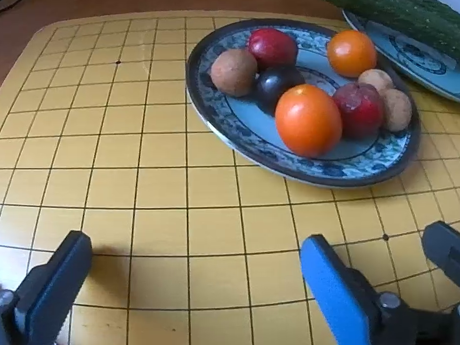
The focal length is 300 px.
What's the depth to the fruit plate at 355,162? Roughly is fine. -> 14 cm.
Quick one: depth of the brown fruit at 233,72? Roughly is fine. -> 15 cm.
